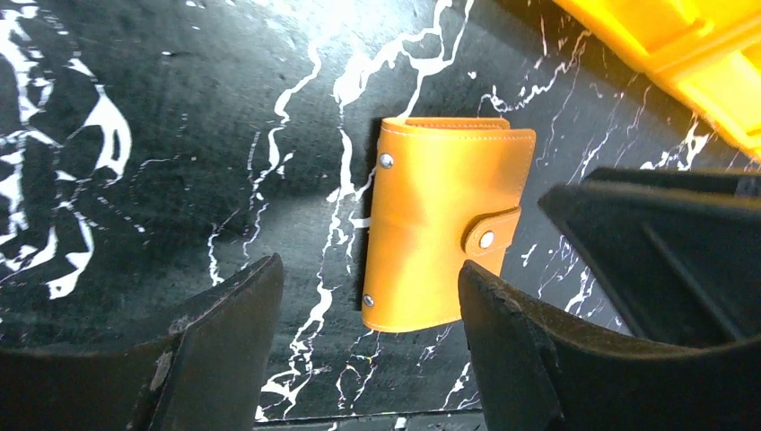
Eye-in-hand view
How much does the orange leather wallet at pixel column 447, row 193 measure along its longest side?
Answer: About 4.2 in.
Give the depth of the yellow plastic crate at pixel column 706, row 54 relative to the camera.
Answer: Estimated at 6.3 in.
